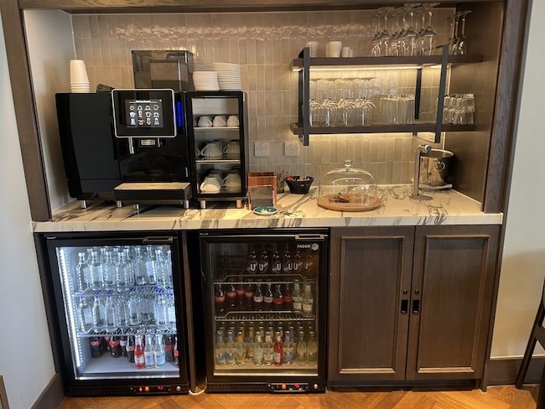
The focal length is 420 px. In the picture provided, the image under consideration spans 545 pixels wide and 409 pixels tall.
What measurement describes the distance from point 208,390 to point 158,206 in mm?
1063

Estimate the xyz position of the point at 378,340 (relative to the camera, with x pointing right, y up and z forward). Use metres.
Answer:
(0.57, -0.73, 2.28)

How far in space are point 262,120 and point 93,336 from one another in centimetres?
162

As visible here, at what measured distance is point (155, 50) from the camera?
2.38m

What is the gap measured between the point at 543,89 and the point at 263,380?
2029 millimetres

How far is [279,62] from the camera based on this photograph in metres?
2.60

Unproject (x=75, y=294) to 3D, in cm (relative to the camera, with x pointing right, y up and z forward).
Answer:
(-106, -49, 228)

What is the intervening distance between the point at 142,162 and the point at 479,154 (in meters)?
1.77

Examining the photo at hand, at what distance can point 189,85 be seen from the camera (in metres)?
2.48

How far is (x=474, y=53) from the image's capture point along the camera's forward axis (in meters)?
2.25

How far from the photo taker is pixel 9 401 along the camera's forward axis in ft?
6.07

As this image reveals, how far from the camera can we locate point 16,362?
190cm

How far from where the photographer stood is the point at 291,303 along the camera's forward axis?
2.38m

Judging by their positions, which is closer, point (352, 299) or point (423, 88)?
point (352, 299)

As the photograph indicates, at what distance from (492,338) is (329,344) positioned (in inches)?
34.3

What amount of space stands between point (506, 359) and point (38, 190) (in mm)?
2599

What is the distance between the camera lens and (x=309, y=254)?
7.37 ft

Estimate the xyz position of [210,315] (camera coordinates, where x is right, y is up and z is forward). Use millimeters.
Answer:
(-328, -591, 2252)

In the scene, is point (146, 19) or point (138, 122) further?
point (146, 19)

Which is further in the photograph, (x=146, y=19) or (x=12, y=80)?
(x=146, y=19)

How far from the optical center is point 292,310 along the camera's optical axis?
236cm
